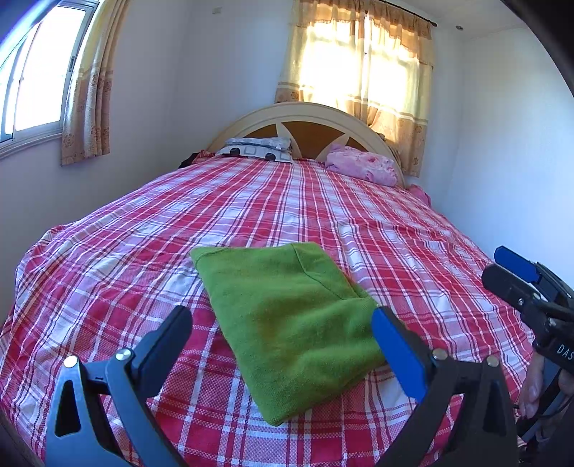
Q1. How far is the bed at pixel column 273, row 201 from where the picture was taken? Give it in inches. Return JSON.
A1. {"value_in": 26.9}

Q2. Need the farther of the green garment at pixel column 291, row 323 and point column 305, row 62 from the camera. Return JSON.
A2. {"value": "point column 305, row 62"}

Q3. Could you tell me how far apart point column 200, row 71 and point column 119, row 159 really are? Give it in inches. Return JSON.
A3. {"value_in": 46.8}

Q4. checking depth order, point column 194, row 392 or point column 119, row 159 nearer the camera? Return JSON.
A4. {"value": "point column 194, row 392"}

Q5. Estimate depth: point column 445, row 346. Give it in inches. Return JSON.
A5. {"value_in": 9.0}

Q6. By what amount is point column 137, row 316 deeper than point column 317, row 363? Give it in inches. Return JSON.
A6. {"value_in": 2.2}

Q7. Need depth of point column 200, row 71 from the camera. Give it in inches. Return JSON.
A7. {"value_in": 61.2}

